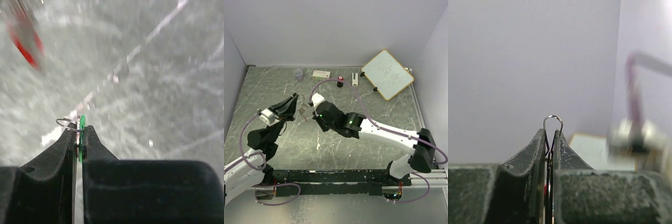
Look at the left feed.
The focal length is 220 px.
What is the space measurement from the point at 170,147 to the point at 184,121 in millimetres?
45

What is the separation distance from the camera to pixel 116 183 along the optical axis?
0.038m

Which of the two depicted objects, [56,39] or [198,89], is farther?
[198,89]

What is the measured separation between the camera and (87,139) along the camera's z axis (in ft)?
0.394

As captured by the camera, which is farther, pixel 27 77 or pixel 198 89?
pixel 198 89

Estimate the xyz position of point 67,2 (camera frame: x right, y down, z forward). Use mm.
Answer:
(-68, -170, 329)

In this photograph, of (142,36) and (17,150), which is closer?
(17,150)

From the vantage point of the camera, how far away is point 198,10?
1.172ft

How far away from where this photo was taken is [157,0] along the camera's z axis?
0.348m

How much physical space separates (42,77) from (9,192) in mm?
311

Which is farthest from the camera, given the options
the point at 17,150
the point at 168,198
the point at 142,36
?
the point at 142,36

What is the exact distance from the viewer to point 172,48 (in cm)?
35.2

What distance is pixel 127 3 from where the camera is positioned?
34.2cm

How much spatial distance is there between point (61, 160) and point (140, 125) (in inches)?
10.52

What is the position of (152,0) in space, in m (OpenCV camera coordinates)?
(0.063, -0.176, 0.347)

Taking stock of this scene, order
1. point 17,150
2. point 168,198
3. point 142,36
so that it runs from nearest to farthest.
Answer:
1. point 168,198
2. point 17,150
3. point 142,36

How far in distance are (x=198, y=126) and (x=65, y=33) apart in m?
0.254

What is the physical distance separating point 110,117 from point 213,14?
23.5 centimetres

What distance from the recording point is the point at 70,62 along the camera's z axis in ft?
1.084

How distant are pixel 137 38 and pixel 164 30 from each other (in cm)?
4.5

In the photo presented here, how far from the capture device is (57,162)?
0.085 m

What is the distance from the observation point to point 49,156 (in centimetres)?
9.2

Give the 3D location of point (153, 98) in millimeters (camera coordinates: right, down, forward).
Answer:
(63, -22, 348)
